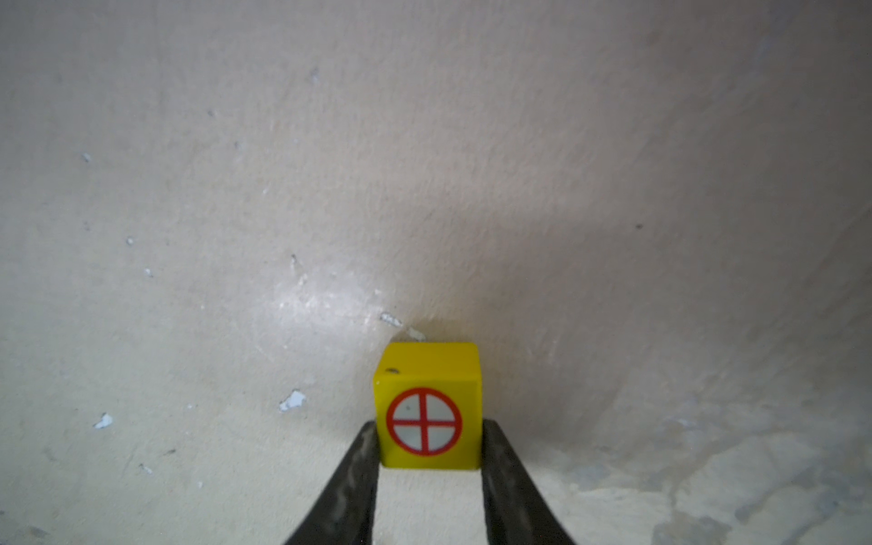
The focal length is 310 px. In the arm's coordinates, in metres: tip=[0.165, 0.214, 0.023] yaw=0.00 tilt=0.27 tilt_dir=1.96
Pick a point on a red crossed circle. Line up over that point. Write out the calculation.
Red crossed circle: pixel (422, 392)
Where the gripper would land: (427, 443)
Error right in the image ≈ -0.001 m
Error up in the image ≈ 0.021 m
Image right, in the arm's axes = (cos(yaw), sin(yaw)) = (cos(0.00), sin(0.00)) = (1.000, 0.000)
Image up, in the arm's axes = (-sin(yaw), cos(yaw)) = (0.000, 1.000)
Move = error right × image right + error up × image up = -0.001 × (1.000, 0.000) + 0.021 × (0.000, 1.000) = (-0.001, 0.021) m
New position = tip + move = (0.165, 0.214) + (-0.001, 0.021) = (0.164, 0.235) m
Distance to move = √((-0.001)² + 0.021²) = 0.021 m
Lined up to begin with (within 0.02 m)? 0.021 ≥ 0.02, so no
